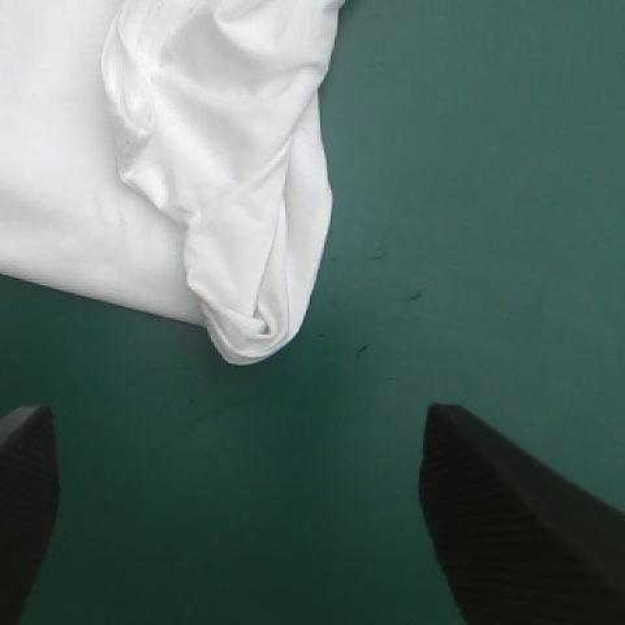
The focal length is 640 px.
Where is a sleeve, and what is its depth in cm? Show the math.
Location: (212, 81)
Opposite edges: (124, 181), (327, 181)
Size in the image = 327 - 124 = 203 px
Real size: about 8.6 cm
Distance from the camera = focal length * real size / size in the image = 640 * 8.6 / 203 = 27.1 cm
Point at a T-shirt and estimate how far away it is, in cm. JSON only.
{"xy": [112, 150], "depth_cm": 28.4}
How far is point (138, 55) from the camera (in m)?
0.28
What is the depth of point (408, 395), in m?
0.28
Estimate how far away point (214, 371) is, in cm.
28.8
